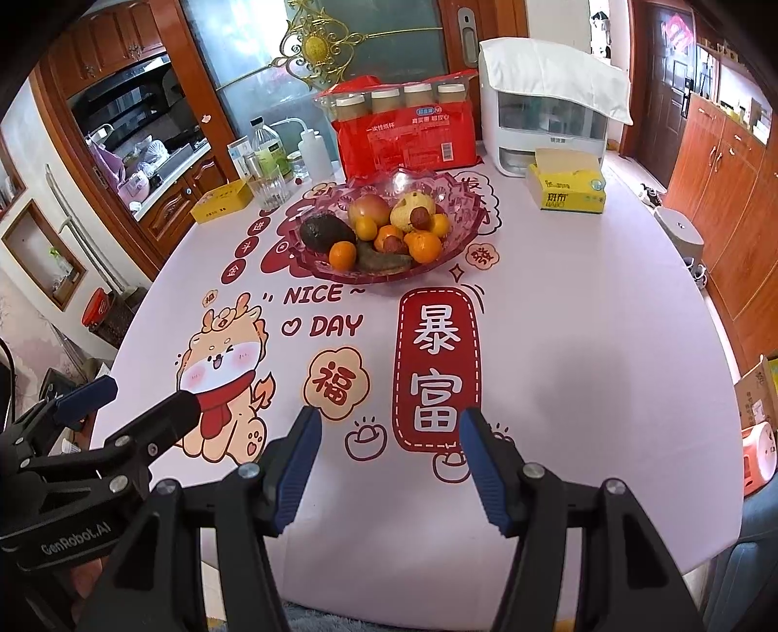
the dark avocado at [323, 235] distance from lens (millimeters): 372
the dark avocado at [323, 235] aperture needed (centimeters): 6.5
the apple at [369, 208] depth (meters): 0.410
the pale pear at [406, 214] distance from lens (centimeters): 39.6
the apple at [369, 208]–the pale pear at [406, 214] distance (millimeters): 57
